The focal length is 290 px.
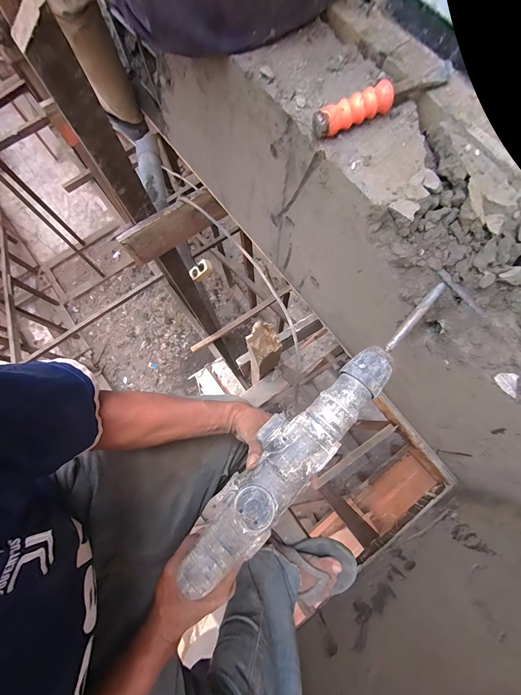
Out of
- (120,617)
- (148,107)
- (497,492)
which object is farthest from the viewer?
(148,107)

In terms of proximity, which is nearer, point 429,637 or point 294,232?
point 429,637

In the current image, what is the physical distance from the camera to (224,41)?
0.40 m

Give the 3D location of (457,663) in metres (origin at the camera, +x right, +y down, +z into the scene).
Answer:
(0.241, 0.386, 0.351)

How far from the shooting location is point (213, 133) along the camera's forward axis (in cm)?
62.3

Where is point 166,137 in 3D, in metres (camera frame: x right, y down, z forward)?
(-0.284, -0.632, 0.866)

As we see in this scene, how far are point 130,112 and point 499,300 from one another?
108.9 cm

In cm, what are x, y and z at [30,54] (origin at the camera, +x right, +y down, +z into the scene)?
(-35.5, -45.2, 44.4)

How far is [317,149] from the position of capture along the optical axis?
39.1 cm

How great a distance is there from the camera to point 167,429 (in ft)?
1.36

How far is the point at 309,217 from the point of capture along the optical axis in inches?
19.75

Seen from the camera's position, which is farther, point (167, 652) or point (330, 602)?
point (330, 602)

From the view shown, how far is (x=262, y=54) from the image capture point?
1.379ft

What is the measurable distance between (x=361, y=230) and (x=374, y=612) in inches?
25.01

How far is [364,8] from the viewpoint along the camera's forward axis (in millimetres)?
423

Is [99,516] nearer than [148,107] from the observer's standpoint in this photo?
Yes

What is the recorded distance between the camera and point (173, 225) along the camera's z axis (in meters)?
0.88

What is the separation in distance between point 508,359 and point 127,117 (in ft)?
3.76

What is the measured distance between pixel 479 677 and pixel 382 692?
0.13 metres

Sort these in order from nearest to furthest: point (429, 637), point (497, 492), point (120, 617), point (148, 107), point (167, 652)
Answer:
point (167, 652)
point (120, 617)
point (429, 637)
point (497, 492)
point (148, 107)

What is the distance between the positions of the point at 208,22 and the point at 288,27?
122mm

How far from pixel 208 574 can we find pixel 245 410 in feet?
0.68

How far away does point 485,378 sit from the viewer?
15.26 inches
